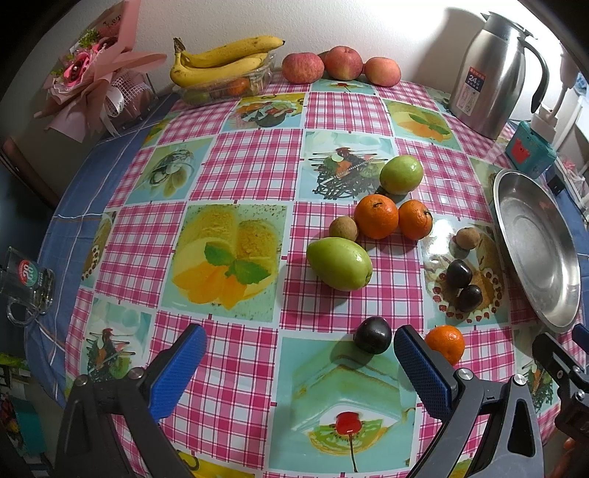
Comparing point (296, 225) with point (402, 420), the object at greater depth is point (296, 225).
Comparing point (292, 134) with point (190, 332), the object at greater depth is point (292, 134).
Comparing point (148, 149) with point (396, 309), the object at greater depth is point (148, 149).
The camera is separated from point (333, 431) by 14 cm.
